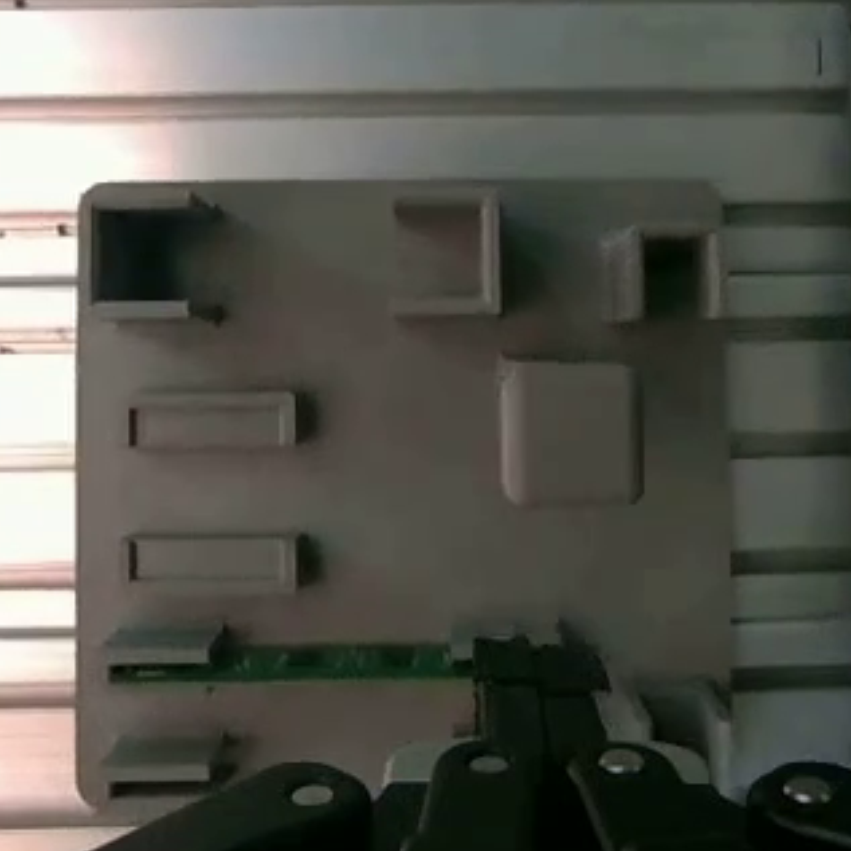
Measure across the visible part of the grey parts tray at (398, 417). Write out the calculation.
True size ~ 21.6 cm
Edges: (79, 493), (728, 493)
Apparent size = 728 - 79 = 649 px
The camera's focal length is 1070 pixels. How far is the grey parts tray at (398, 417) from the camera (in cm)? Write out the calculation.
Distance = focal length * true size / apparent size = 1070 * 21.6 / 649 = 35.6 cm
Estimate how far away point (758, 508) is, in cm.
36.2
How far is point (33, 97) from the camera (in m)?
0.36
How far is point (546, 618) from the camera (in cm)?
35.1
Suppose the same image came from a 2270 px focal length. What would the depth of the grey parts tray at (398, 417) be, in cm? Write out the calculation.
Distance = focal length * true size / apparent size = 2270 * 21.6 / 649 = 75.6 cm
